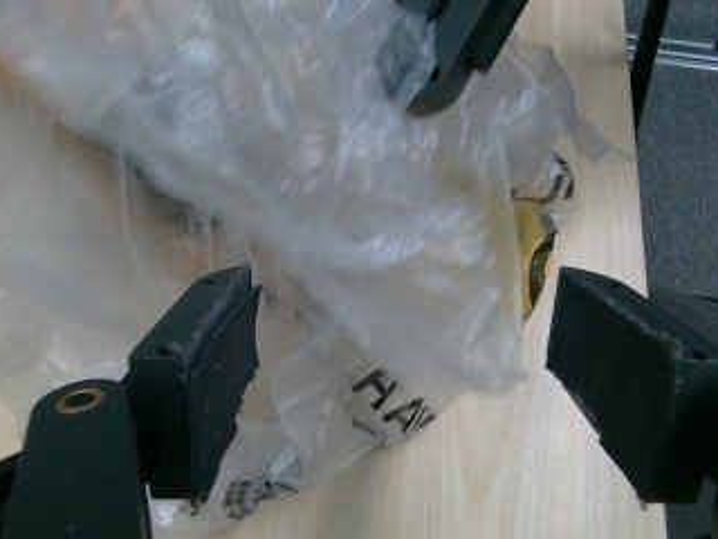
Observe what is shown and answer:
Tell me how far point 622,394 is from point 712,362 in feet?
0.053

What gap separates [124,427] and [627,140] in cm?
27.3

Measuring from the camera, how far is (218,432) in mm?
81

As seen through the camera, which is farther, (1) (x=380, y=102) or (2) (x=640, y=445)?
(1) (x=380, y=102)

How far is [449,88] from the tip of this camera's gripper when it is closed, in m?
0.055

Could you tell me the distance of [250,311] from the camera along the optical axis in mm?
95

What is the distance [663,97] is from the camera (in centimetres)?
108.6

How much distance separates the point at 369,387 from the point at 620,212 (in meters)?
0.158

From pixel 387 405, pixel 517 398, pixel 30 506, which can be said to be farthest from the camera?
pixel 517 398

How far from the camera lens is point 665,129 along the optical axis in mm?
1049

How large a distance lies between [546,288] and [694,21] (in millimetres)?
1368

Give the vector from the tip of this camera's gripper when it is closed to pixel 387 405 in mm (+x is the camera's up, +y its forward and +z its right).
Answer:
(-40, 58, 0)

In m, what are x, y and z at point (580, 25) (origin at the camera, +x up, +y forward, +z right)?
(0.147, 0.291, 0.133)

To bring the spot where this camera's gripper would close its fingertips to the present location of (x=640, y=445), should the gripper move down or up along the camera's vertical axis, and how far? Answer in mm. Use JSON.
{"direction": "down", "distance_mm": 20}

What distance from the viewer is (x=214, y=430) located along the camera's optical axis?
0.079 metres

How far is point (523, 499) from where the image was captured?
0.604 feet

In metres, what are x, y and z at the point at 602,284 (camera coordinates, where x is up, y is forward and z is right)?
(-0.003, 0.089, 0.044)

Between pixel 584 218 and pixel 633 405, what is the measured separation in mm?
178

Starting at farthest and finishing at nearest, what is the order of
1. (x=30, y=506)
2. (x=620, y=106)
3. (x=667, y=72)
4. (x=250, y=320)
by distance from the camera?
(x=667, y=72) > (x=620, y=106) > (x=250, y=320) > (x=30, y=506)

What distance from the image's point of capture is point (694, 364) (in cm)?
6.6

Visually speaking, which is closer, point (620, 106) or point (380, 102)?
point (380, 102)

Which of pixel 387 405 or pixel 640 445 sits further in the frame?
pixel 387 405

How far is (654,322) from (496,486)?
135 mm

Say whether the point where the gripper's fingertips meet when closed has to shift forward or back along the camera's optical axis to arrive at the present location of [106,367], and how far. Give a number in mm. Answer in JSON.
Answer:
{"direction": "forward", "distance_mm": 78}

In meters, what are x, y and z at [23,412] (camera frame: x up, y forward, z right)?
(-0.059, 0.200, -0.138)

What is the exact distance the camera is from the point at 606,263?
0.225 meters

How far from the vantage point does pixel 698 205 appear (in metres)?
0.965
